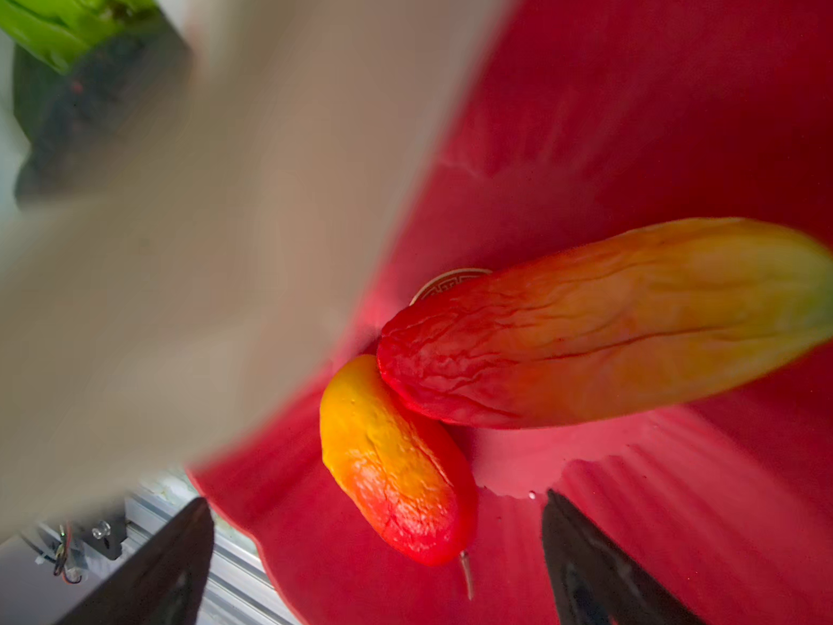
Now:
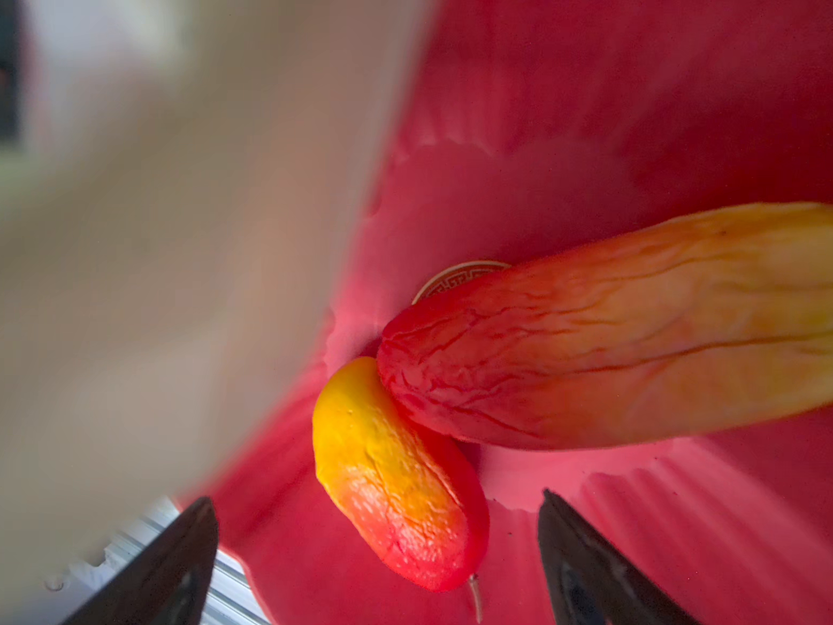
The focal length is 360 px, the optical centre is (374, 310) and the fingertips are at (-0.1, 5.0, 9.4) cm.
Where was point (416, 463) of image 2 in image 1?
[411, 446]
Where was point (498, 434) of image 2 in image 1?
[479, 416]
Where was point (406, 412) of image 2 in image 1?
[402, 400]
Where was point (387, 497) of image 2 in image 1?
[385, 476]
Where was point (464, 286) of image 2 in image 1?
[453, 289]
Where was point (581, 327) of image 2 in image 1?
[545, 321]
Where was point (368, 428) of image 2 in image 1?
[368, 415]
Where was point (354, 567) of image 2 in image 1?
[356, 547]
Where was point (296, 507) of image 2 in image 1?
[304, 491]
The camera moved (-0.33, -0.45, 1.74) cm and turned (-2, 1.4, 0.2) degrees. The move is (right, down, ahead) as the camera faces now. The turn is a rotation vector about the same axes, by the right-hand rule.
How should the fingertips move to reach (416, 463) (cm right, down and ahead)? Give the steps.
Match in image 1: (411, 446)
Lens distortion: small
Without the rotation = (411, 446) rotated by (2, -1.4, -0.2) degrees = (402, 431)
Parallax in y = 431 - 463 = -32 px
Pixels from centre = 431 - 310 = 121 px
Depth = (focal length * move down - pixels from centre * move ahead) / parallax = (360 * (-0.45) - 121 * 1.74) / (-32) = (-162 - 210.54) / (-32) = -372.54 / (-32) = 11.6 cm
Right of the camera ≈ 1.4 cm
Down from the camera ≈ 4.7 cm
Offset = (right, down, depth) - fingertips = (1.4, 4.7, 11.6) - (-0.1, 5.0, 9.4) = (1.5, -0.3, 2.2) cm
Between the fingers? no
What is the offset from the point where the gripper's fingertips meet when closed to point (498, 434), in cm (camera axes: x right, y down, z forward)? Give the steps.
Match in image 1: (479, 416)
Lens distortion: small
Without the rotation = (479, 416) rotated by (2, -1.4, -0.2) degrees = (469, 401)
Parallax in y = 401 - 434 = -33 px
Pixels from centre = 401 - 310 = 91 px
Depth = (focal length * move down - pixels from centre * move ahead) / parallax = (360 * (-0.45) - 91 * 1.74) / (-33) = (-162 - 158.34) / (-33) = -320.34 / (-33) = 9.7 cm
Right of the camera ≈ 3.3 cm
Down from the camera ≈ 3.1 cm
Offset = (right, down, depth) - fingertips = (3.3, 3.1, 9.7) - (-0.1, 5.0, 9.4) = (3.4, -1.9, 0.3) cm
Between the fingers? maybe
